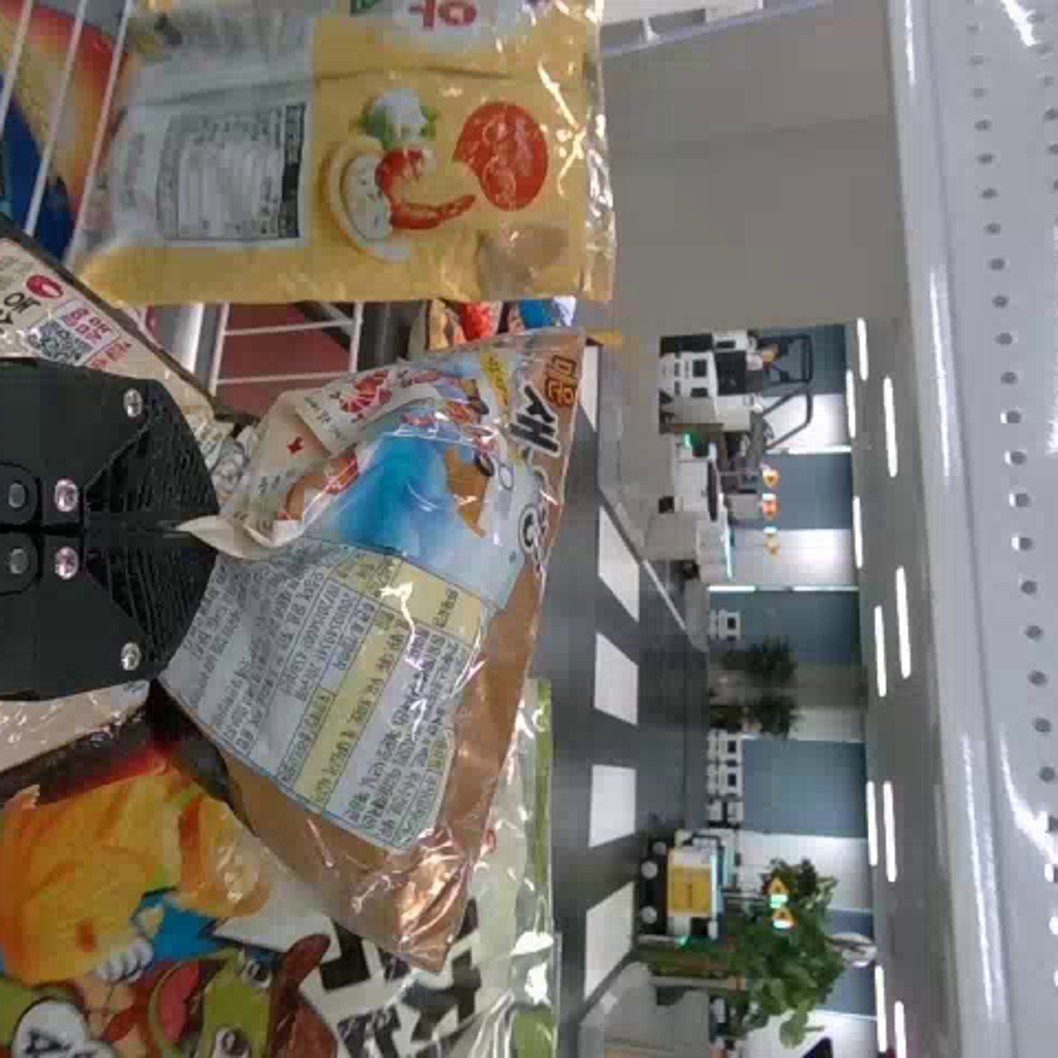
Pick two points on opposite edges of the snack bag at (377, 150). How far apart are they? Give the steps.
True span ≈ 21.0 cm
Opposite edges: (108, 152), (602, 149)
Apparent span = √((602 − 108)² + (152 − 149)²) = 494 px
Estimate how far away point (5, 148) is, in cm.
37.6
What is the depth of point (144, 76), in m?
0.381
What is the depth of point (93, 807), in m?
0.307
